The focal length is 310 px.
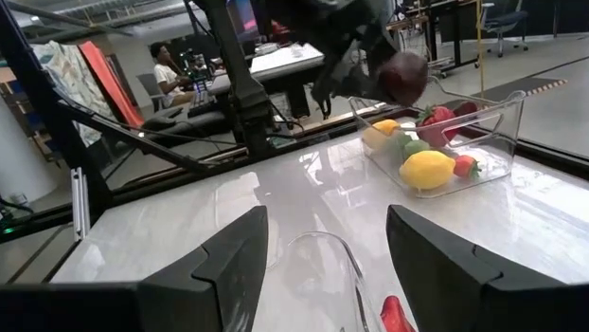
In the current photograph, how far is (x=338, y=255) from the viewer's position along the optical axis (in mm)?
361

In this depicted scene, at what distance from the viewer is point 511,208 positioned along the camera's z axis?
0.335 metres

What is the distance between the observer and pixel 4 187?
3.050 metres

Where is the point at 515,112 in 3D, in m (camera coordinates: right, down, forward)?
(0.267, -0.065, 0.366)

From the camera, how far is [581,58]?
3.148 meters

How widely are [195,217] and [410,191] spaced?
0.351 metres

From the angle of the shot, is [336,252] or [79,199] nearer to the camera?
[336,252]

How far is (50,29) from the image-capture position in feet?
12.170

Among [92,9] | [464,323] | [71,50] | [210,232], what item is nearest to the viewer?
[464,323]

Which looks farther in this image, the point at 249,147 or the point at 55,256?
the point at 249,147

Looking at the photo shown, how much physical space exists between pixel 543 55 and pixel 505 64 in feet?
1.235

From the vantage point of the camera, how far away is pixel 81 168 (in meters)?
0.592

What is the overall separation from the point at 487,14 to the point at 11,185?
6277mm

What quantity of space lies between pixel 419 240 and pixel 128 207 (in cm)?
70.2

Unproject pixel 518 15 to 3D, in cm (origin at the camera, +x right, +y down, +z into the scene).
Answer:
(310.6, -208.2, 420.2)

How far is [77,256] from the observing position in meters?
0.524

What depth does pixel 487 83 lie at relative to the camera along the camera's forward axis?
134.94 inches

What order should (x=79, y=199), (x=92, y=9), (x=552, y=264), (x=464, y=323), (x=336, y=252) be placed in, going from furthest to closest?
(x=92, y=9) → (x=79, y=199) → (x=336, y=252) → (x=552, y=264) → (x=464, y=323)

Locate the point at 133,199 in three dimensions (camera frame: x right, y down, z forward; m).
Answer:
(-0.345, 0.072, 0.658)

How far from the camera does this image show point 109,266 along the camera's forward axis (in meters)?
0.470

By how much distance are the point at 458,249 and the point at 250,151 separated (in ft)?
2.074
